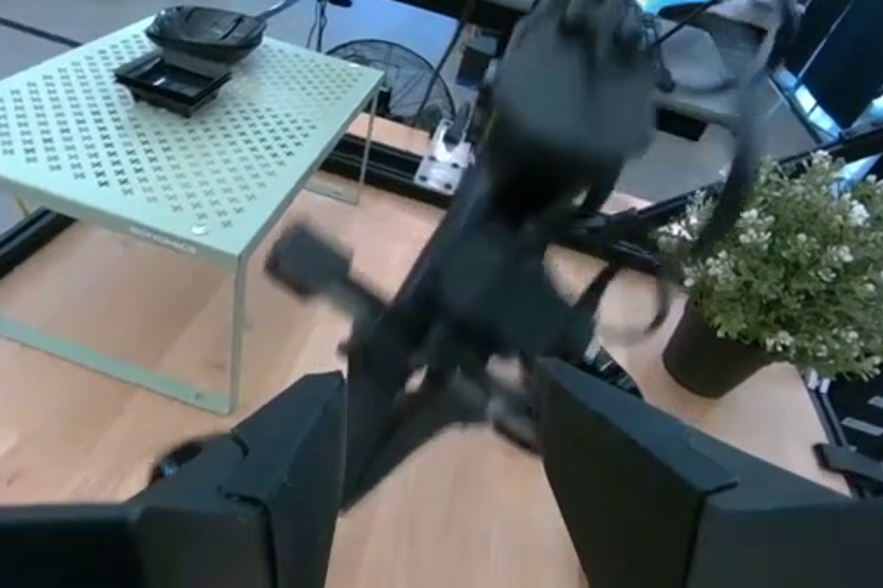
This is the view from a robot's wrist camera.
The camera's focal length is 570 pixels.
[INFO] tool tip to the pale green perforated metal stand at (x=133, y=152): 32 centimetres.
